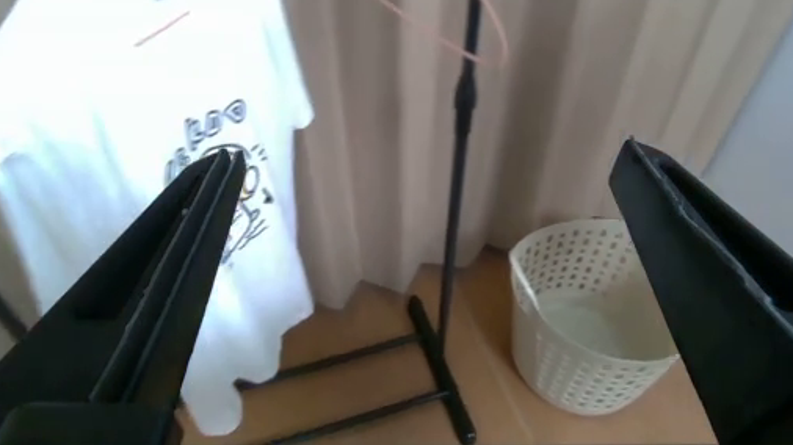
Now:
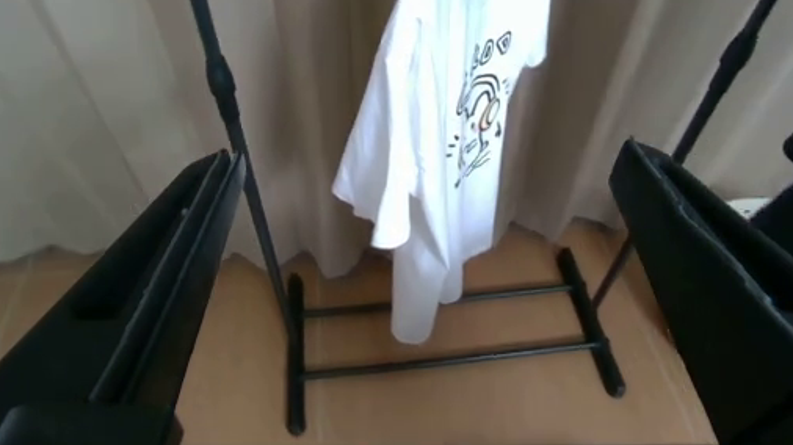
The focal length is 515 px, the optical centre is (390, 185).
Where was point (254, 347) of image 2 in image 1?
out of view
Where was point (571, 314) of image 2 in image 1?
[423, 364]
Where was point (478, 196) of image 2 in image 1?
[266, 266]
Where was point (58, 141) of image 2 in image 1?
out of view
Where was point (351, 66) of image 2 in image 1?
hidden
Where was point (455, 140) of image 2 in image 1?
hidden
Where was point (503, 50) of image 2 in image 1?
[238, 119]
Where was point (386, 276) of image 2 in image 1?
hidden
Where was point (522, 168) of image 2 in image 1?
[348, 225]
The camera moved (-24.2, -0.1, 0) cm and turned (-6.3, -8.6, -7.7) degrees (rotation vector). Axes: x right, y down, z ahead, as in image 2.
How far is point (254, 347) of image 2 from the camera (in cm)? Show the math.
Match in image 1: out of view, so can't triangulate
Estimated depth ≈ 129.1 cm
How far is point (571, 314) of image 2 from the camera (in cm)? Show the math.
Match in image 1: (423, 364)
Lens distortion: small
Without the rotation = (423, 364) rotated by (6.3, 8.6, 7.7) degrees = (479, 313)
Parallax in x = 479 - 571 = -92 px
Pixels from centre = 479 - 390 = 89 px
Depth = (focal length * move right - pixels from centre * move ahead) / parallax = (515 * (-24.2) - 89 * 0) / (-92) = (-12463 - 0) / (-92) = -12463 / (-92) = 135.5 cm
